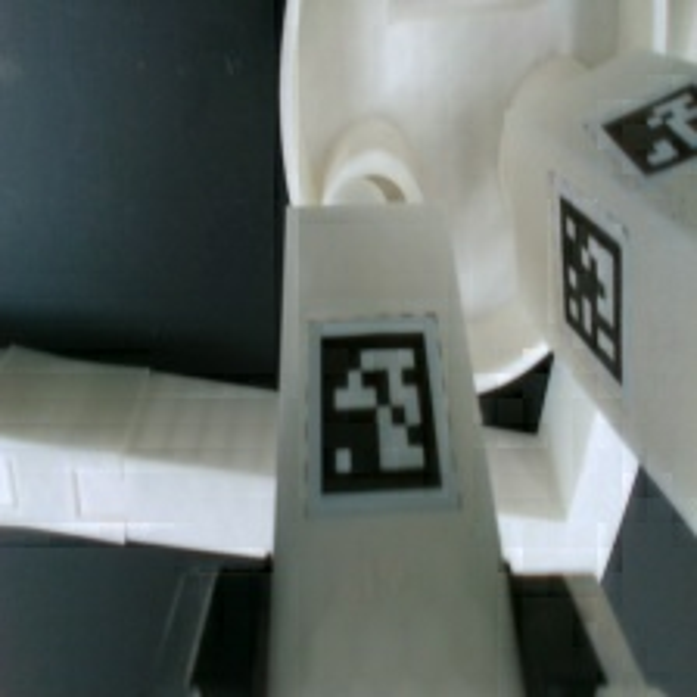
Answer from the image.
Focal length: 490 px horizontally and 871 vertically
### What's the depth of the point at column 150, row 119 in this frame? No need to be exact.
0.16 m

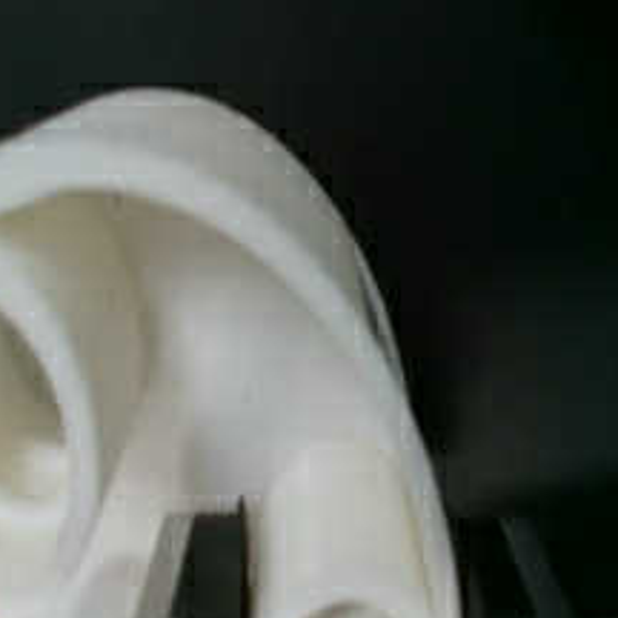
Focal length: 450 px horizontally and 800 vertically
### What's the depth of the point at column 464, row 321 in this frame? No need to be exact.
0.10 m

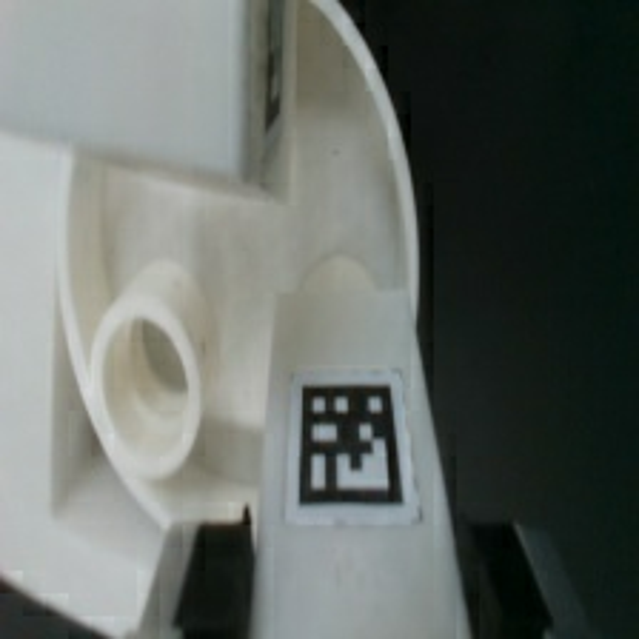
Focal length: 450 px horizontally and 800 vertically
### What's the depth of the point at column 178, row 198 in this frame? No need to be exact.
0.15 m

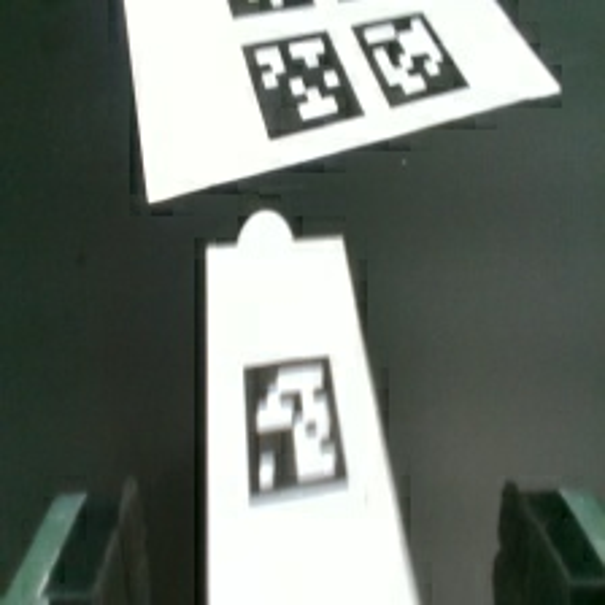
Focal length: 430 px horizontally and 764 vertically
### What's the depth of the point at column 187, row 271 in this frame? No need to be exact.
0.15 m

